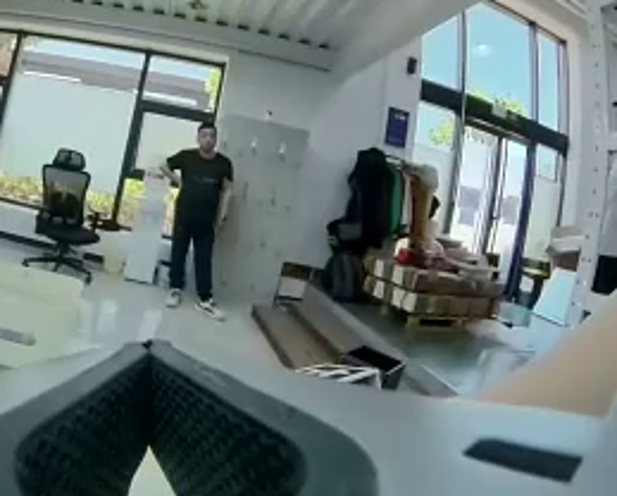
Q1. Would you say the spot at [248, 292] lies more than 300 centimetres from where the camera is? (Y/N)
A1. Y.

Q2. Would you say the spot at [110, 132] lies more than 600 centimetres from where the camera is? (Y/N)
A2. N.

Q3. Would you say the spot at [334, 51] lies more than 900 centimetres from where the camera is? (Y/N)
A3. N.

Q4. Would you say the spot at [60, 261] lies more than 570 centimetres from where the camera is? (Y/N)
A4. N.

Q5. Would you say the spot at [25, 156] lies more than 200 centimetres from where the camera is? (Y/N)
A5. Y.

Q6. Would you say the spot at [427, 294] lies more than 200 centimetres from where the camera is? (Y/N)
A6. Y.

